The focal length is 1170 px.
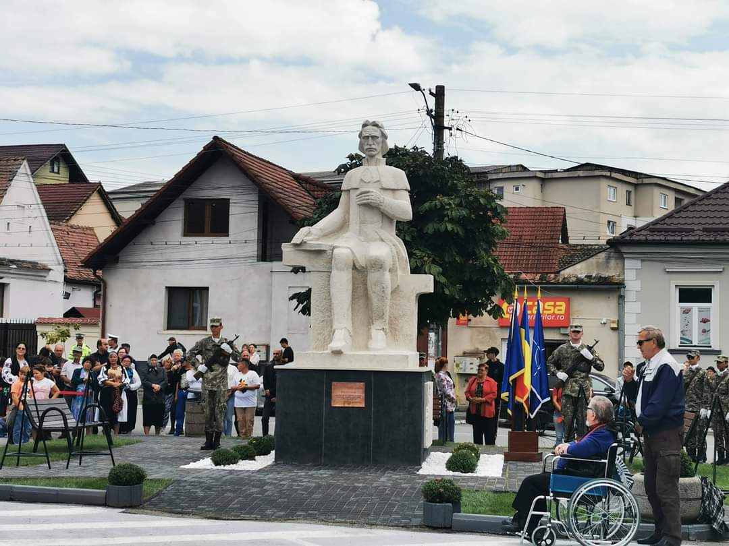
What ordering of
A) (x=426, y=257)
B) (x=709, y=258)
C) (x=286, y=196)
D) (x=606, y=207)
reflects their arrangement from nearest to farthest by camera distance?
(x=426, y=257) < (x=709, y=258) < (x=286, y=196) < (x=606, y=207)

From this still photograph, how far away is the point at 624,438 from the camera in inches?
446

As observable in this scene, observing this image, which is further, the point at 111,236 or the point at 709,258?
the point at 111,236

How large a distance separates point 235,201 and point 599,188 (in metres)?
31.2

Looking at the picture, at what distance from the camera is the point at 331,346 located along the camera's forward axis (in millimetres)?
14984

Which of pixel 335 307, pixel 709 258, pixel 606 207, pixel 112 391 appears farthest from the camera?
pixel 606 207

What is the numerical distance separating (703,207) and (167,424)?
1698 centimetres

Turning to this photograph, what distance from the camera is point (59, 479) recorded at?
43.0 feet

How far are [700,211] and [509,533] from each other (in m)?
24.0

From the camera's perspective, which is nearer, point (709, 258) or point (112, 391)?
point (112, 391)

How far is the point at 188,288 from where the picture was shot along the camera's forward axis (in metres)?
38.1

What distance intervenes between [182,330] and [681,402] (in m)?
28.9

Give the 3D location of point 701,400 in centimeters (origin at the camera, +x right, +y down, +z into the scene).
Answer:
(540, 204, 1870)

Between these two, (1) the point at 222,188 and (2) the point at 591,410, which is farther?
(1) the point at 222,188

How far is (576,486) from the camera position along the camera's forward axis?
9.82 m

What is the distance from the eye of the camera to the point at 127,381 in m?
20.5

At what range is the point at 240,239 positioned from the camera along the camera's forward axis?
3744cm

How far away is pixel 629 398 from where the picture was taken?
19.3 meters

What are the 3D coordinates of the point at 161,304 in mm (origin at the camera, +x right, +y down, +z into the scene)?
(-6606, 1022, 38000)

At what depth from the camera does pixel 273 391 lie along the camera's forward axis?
2253 centimetres

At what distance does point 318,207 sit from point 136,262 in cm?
1334

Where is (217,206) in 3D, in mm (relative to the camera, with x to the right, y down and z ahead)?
(-4839, -2182, 38281)

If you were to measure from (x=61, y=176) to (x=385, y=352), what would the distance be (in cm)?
5164
